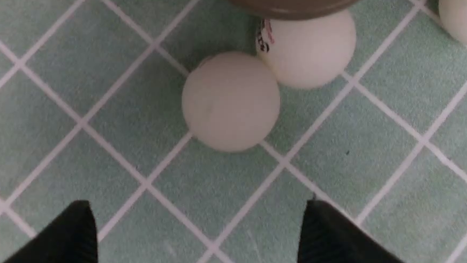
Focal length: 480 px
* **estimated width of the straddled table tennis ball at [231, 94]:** 4 centimeters.
